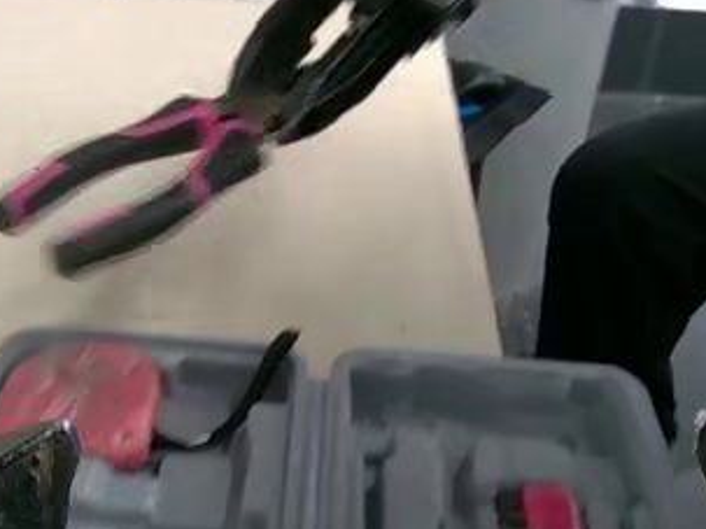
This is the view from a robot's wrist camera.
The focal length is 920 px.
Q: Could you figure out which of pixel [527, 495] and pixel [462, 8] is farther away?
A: Pixel [462, 8].
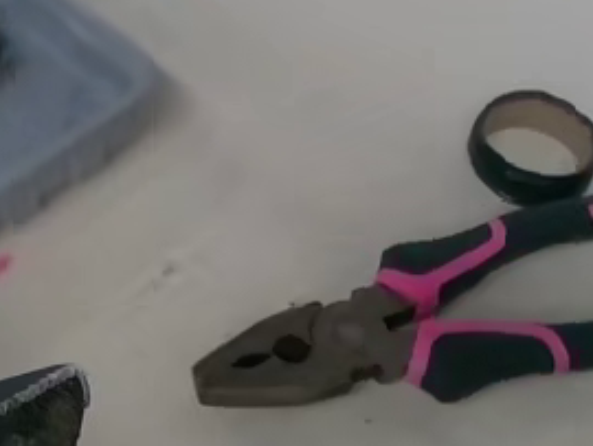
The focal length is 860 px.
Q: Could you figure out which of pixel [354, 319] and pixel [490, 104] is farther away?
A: Pixel [490, 104].
